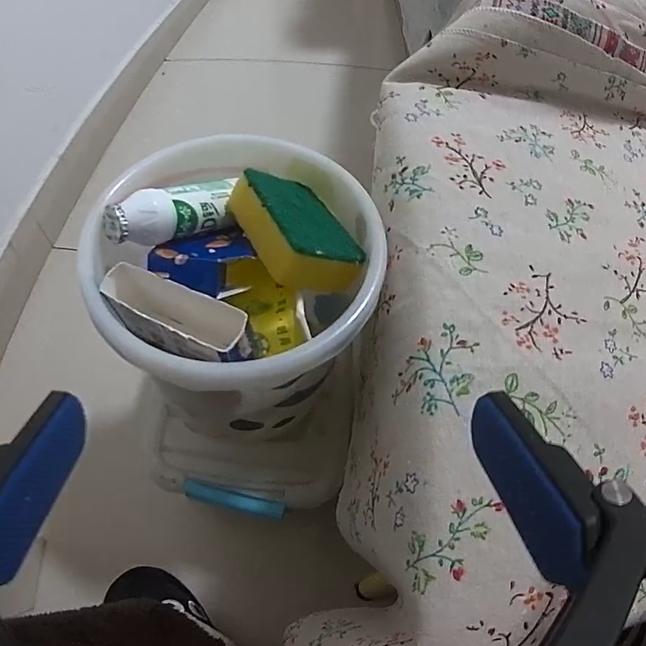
Which object, the white trash bin at <218, 413> or the white bottle, has the smaller real-world dimensions? Return JSON.
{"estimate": "white bottle"}

Find the floral cloth at <589, 187> in the image. Is the white trash bin at <218, 413> to the right or left of it? Return JSON.
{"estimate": "left"}

Judging by the photo, is the white bottle more to the left or more to the right than the floral cloth at <589, 187>? Return JSON.
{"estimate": "left"}

Which direction in the image, down or up, should the floral cloth at <589, 187> be moved toward the white trash bin at <218, 413>? Return JSON.
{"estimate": "down"}

On the screen, to get to the white bottle, which vertical direction does the white trash bin at <218, 413> need to take? Return JSON.
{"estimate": "up"}

